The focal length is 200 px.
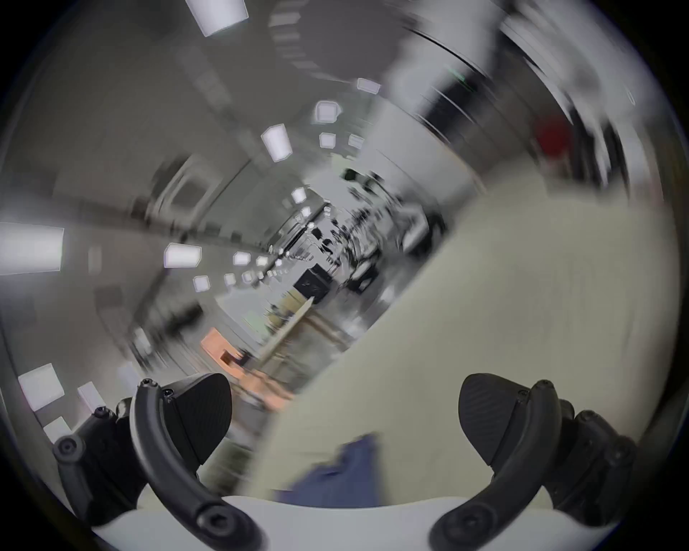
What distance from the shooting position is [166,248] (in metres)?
3.038

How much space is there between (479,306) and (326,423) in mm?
670

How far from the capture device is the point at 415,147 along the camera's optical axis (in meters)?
2.537

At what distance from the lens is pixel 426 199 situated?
3.307 meters

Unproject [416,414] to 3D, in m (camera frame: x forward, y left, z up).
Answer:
(0.413, -0.177, -0.344)

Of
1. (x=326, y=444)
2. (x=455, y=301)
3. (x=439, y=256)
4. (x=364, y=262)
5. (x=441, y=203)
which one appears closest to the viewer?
(x=326, y=444)

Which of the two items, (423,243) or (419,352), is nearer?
(419,352)

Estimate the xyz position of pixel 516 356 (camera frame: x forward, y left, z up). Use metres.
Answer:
(0.312, -0.367, -0.172)

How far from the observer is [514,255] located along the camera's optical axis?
52.5 centimetres

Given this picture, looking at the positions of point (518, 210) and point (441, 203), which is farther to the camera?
point (441, 203)

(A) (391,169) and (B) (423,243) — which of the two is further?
(A) (391,169)

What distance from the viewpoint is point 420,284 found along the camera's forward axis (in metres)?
1.022

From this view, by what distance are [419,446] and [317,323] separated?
164.2 centimetres

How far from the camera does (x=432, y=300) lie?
0.796 m

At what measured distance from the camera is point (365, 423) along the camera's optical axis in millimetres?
505

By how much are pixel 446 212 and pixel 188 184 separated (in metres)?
4.205

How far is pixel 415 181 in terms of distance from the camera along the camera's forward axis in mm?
3149

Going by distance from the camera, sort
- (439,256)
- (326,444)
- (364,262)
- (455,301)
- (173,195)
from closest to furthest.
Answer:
1. (326,444)
2. (455,301)
3. (439,256)
4. (173,195)
5. (364,262)

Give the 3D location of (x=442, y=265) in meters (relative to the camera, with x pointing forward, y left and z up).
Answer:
(0.954, -0.490, 0.052)

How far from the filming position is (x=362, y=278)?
387.9 centimetres

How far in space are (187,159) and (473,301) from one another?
3.411 m

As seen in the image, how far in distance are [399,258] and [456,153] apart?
260.5 centimetres

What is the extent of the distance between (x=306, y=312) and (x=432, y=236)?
177.8cm
